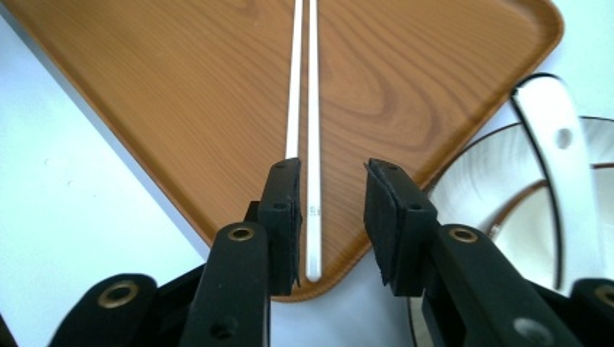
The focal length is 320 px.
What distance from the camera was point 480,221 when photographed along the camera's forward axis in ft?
0.520

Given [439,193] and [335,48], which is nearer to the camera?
[439,193]

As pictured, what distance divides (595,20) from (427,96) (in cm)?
14.2

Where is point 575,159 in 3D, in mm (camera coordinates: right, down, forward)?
(80, -4, 92)

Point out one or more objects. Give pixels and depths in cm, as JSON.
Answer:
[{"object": "chopsticks", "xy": [312, 109], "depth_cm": 19.1}, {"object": "tray", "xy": [180, 87], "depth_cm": 19.9}, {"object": "plate", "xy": [500, 180], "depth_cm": 16.1}, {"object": "white spoon", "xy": [556, 136], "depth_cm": 9.1}]

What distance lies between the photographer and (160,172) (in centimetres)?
17.6

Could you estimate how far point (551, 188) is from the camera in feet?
0.307

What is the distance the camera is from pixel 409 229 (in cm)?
7.5

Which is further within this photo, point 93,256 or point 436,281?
point 93,256

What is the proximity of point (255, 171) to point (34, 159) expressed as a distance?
0.432 feet

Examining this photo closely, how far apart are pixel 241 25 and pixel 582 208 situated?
0.213 meters

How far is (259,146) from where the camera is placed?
18.3cm

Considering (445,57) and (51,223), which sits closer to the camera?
(51,223)

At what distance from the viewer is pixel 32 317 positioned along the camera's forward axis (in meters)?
0.152

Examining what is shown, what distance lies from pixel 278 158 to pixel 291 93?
0.045 m

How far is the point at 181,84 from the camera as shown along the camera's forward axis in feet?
0.656

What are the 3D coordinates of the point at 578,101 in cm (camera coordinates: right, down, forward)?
(17.0, -4.5, 19.5)

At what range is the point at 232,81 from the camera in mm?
201
